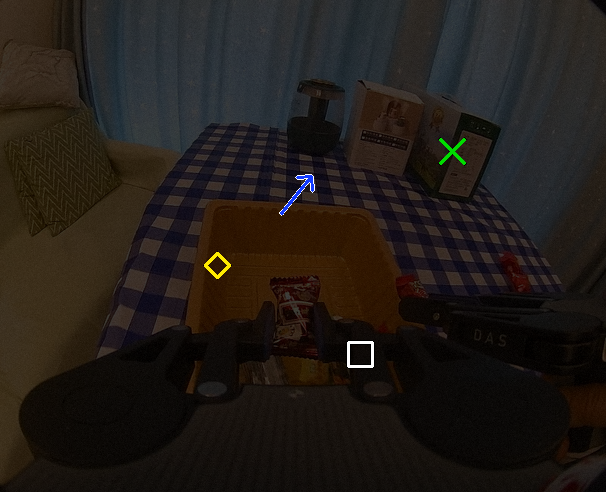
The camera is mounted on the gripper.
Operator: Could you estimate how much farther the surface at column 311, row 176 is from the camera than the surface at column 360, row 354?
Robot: Roughly 47.3 cm
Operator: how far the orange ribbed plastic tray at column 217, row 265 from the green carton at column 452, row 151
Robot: Roughly 49.4 cm
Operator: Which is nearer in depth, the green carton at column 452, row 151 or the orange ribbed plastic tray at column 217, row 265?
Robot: The orange ribbed plastic tray
